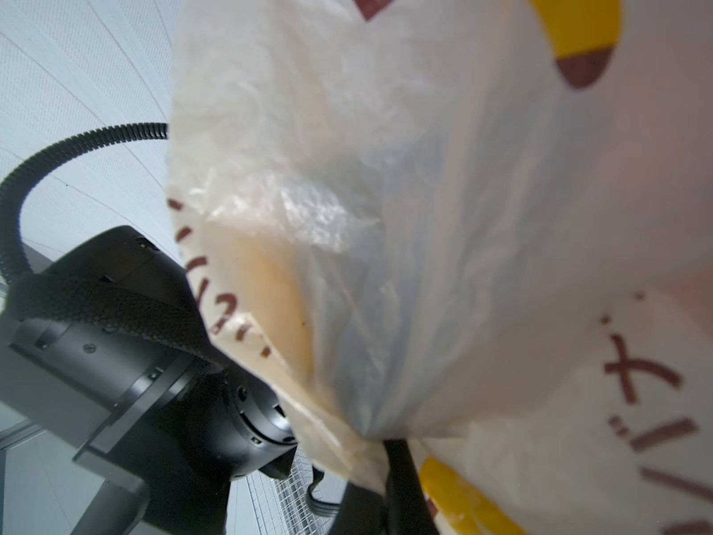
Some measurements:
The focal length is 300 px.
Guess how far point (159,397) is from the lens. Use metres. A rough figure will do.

0.16 metres

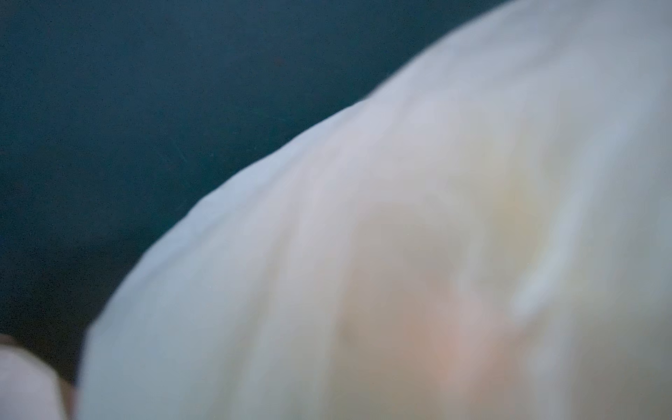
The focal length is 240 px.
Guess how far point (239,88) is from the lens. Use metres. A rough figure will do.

0.14 metres

